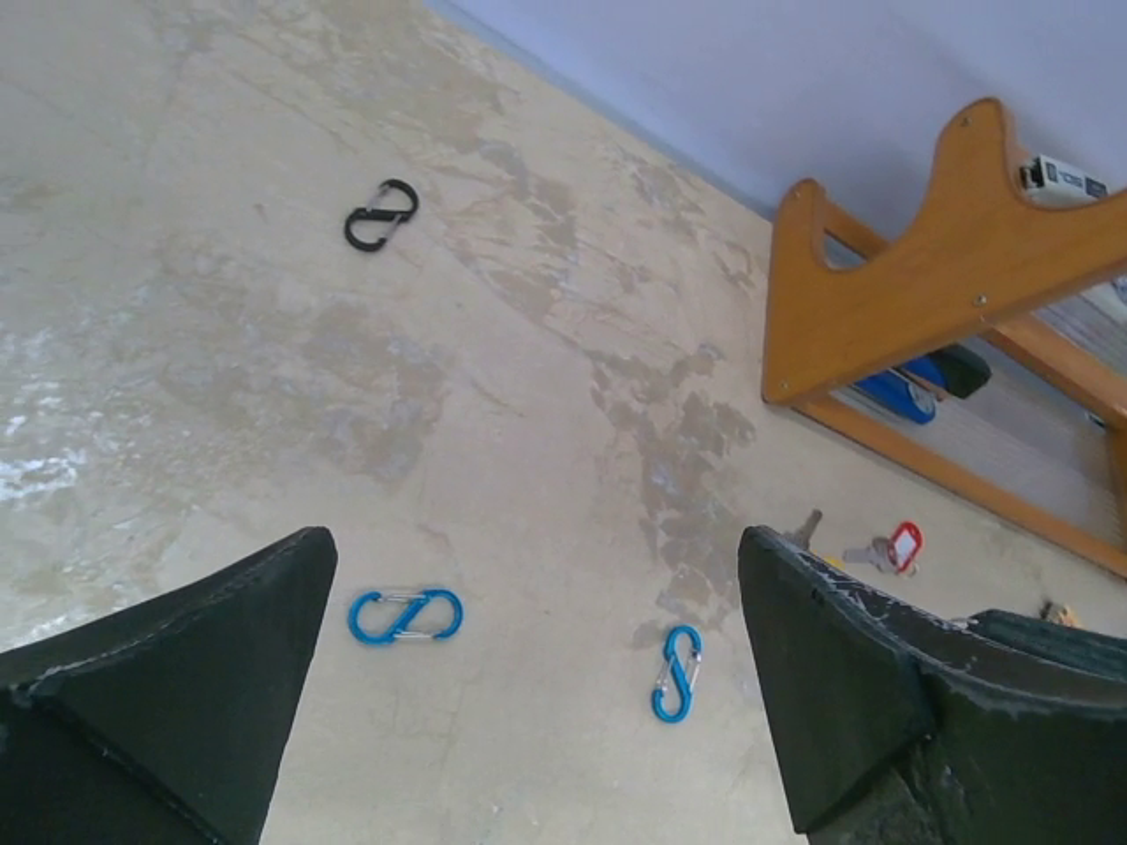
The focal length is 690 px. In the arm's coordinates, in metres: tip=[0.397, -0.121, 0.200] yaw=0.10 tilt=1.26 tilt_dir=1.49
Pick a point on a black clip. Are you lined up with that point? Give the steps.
Black clip: at (379, 217)
Going straight down, the gripper lands at: (342, 620)
Gap right in the image ≈ -0.007 m, after correcting for the viewing angle (in raw pixels, the point is right of the landing spot)
Gap up in the image ≈ 0.203 m
Image right, in the arm's axes = (cos(yaw), sin(yaw)) = (cos(0.10), sin(0.10)) = (0.995, 0.100)
Image up, in the arm's axes = (-sin(yaw), cos(yaw)) = (-0.100, 0.995)
Move = gap right * image right + gap up * image up = -0.007 * (0.995, 0.100) + 0.203 * (-0.100, 0.995) = (-0.027, 0.201) m
New position = tip + move = (0.397, -0.121) + (-0.027, 0.201) = (0.370, 0.080) m
Length of the move = sqrt((-0.027)^2 + 0.201^2) = 0.203 m
Lined up (within 0.02 m)? 0.203 >= 0.02, so no
